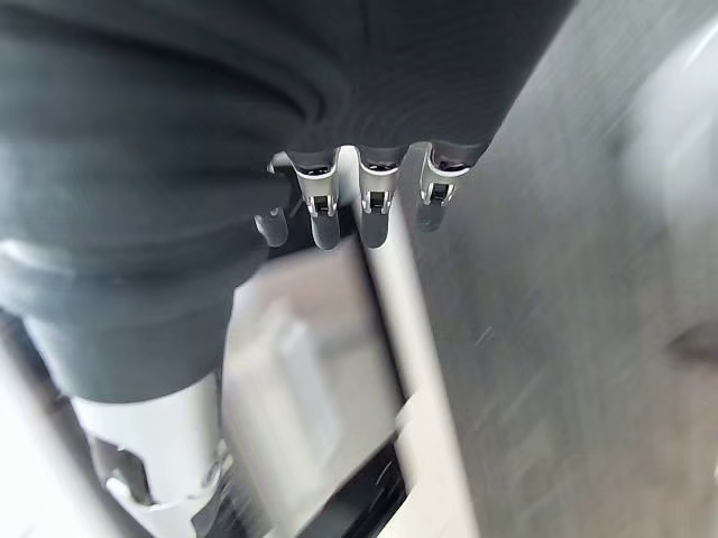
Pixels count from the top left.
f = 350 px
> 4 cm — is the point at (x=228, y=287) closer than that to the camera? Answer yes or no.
No.
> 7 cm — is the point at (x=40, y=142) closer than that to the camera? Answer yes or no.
Yes.
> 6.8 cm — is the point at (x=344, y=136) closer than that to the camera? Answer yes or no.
No.
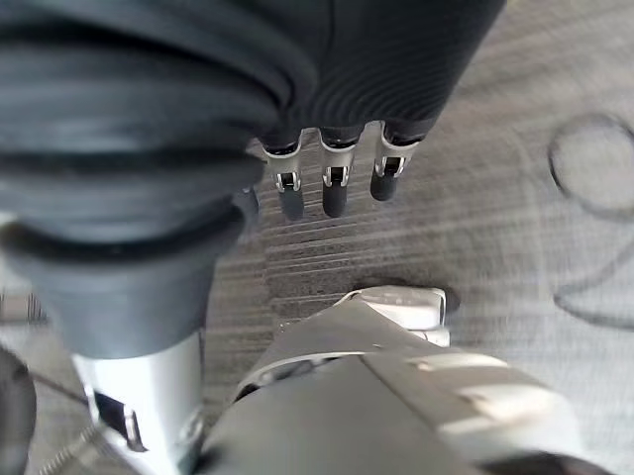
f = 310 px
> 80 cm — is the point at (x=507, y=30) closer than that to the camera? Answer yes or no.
Yes.
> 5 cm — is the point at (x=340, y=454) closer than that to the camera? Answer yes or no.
No.
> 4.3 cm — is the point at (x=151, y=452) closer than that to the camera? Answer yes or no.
No.
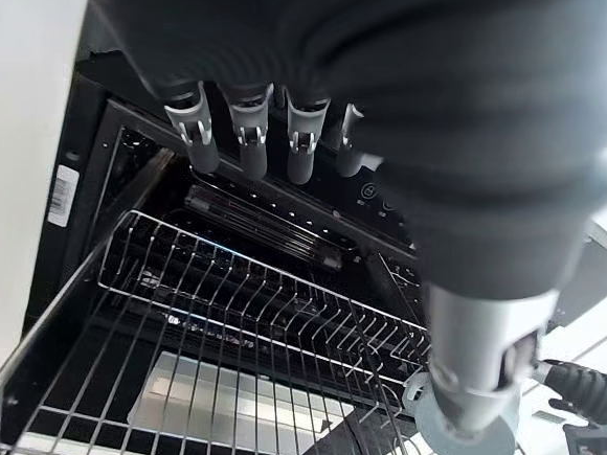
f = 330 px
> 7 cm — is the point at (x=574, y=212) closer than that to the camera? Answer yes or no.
Yes.
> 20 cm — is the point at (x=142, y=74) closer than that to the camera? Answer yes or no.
Yes.
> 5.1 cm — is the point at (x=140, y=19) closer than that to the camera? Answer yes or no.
No.
